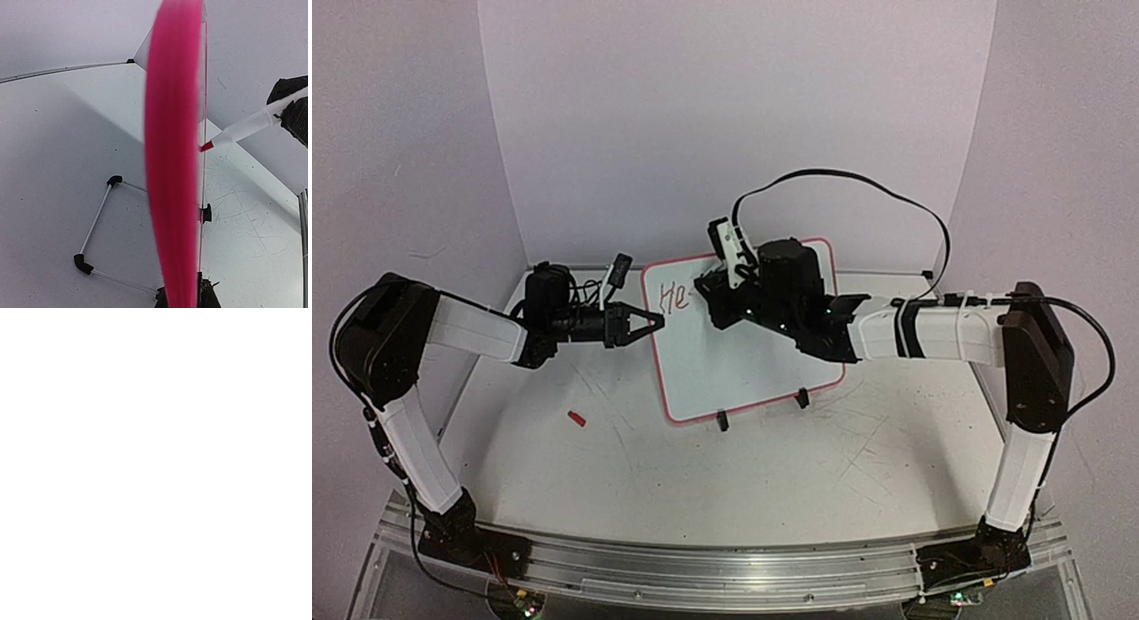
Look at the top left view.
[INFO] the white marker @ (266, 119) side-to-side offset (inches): 1.5 right
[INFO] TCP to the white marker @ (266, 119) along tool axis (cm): 5.0
